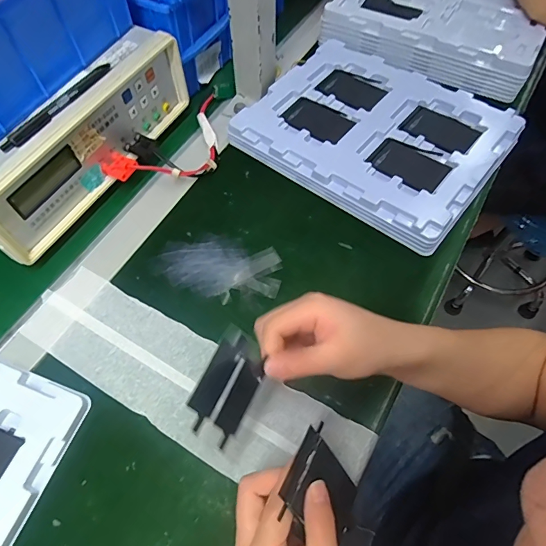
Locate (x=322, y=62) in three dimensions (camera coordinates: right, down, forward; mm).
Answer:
(64, -275, 546)

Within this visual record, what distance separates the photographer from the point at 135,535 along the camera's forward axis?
0.297 meters

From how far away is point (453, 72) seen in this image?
1.775 feet

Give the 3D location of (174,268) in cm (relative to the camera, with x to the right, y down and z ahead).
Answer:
(-10.4, -0.4, 42.1)

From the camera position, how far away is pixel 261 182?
48.2cm

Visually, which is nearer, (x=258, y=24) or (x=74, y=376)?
(x=74, y=376)

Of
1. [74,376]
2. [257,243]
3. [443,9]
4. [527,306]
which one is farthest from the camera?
[527,306]

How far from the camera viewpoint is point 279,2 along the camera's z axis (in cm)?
61.9

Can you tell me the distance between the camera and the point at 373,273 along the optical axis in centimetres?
41.9

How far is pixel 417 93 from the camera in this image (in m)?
0.508

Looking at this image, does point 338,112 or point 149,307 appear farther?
point 338,112

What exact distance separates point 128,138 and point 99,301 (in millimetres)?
197

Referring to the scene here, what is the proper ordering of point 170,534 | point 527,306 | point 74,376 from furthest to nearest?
1. point 527,306
2. point 74,376
3. point 170,534

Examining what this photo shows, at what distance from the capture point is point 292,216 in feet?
1.504

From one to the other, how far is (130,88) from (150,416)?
343mm

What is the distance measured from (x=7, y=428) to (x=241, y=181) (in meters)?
0.342

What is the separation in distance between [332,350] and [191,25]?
42.8 cm

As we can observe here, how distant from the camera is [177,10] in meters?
0.449

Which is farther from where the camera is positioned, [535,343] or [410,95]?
[410,95]

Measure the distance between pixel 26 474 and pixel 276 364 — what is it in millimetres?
228

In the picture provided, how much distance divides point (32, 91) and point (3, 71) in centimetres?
3.0

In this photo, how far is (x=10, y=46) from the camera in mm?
350

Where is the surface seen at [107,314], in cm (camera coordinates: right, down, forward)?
(-16.6, 4.2, 39.4)
